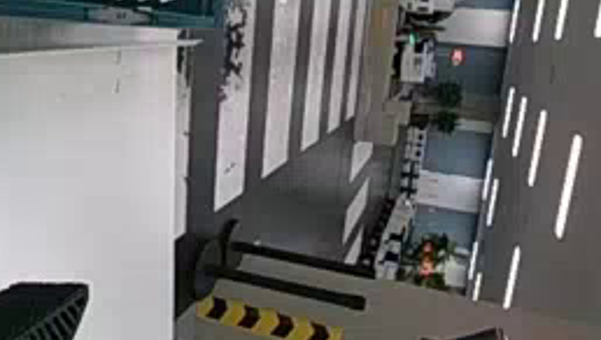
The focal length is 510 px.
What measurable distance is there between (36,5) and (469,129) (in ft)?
45.556

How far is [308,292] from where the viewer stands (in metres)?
2.580

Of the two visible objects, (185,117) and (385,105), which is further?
(385,105)

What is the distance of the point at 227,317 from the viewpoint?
8.954 feet

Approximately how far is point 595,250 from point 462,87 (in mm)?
8962

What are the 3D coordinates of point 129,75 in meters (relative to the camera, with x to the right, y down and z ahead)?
(-0.217, -0.120, 0.625)

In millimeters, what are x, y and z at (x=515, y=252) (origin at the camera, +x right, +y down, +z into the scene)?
(3559, 1361, 8609)

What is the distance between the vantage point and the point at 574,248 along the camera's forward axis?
5.555 m

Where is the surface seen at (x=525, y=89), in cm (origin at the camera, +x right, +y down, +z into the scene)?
(449.0, -162.3, 1020.0)

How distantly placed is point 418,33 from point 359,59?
3.465 m

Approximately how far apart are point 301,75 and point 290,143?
549 millimetres

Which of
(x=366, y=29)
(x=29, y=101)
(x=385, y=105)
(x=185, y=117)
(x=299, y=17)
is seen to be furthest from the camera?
(x=385, y=105)

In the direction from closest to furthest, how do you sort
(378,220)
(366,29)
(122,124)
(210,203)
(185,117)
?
(122,124) < (185,117) < (210,203) < (366,29) < (378,220)

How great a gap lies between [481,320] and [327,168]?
9.063 ft

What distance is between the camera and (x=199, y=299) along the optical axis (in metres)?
2.759

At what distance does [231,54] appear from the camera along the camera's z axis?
8.834 ft

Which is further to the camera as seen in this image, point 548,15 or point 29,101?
point 548,15

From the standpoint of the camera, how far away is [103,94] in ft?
1.913

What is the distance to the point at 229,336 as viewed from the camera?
2.848 metres

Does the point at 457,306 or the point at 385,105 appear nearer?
the point at 457,306

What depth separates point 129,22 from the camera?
1.207ft

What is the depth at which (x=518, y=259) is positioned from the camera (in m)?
8.280

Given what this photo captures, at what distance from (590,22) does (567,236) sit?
261.4 centimetres
